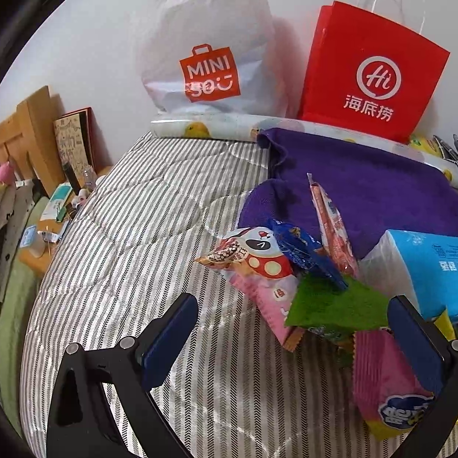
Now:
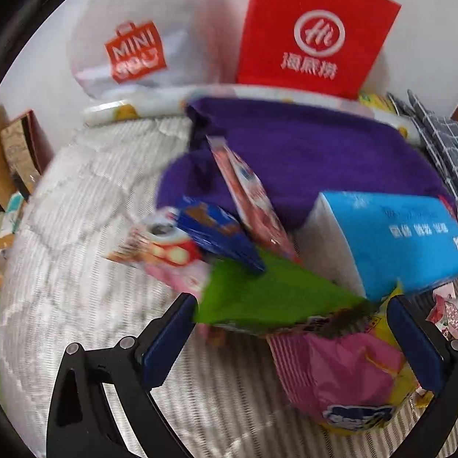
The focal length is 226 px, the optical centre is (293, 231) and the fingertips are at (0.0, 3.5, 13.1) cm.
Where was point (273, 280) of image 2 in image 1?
[352, 296]
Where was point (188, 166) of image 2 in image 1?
[270, 192]
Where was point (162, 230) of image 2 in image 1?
[257, 245]
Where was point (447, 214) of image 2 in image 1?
out of view
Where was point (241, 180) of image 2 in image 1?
[329, 212]
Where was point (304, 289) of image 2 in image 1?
[376, 304]
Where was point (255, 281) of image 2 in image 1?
[339, 296]
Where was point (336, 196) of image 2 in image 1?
[399, 234]
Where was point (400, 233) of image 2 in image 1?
[447, 267]
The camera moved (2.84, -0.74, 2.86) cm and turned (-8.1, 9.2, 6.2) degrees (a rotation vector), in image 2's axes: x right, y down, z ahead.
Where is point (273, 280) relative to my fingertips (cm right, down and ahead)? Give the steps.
Match in image 1: (352, 296)
Lens distortion: too large to triangulate
Depth by eye ≈ 11.4 cm
Right of the camera = (x − centre x) × depth ÷ focal length = (273 − 293) × 11.4 ÷ 226 = -1.0 cm
Down from the camera = (y − centre y) × depth ÷ focal length = (280 − 231) × 11.4 ÷ 226 = 2.5 cm
Offset = (right, down, depth) − fingertips = (-1.0, 2.5, 11.4) − (0.0, 3.5, 13.1) = (-1.0, -1.0, -1.7) cm
Between the fingers? maybe
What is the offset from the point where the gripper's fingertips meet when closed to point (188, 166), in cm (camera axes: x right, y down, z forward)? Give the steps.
Match in image 1: (270, 192)
Lens distortion: too large to triangulate
Depth by eye ≈ 16.6 cm
Right of the camera ≈ -8.6 cm
Down from the camera ≈ -5.3 cm
Offset = (right, down, depth) − fingertips = (-8.6, -5.3, 16.6) − (0.0, 3.5, 13.1) = (-8.6, -8.8, 3.5) cm
Between the fingers? no
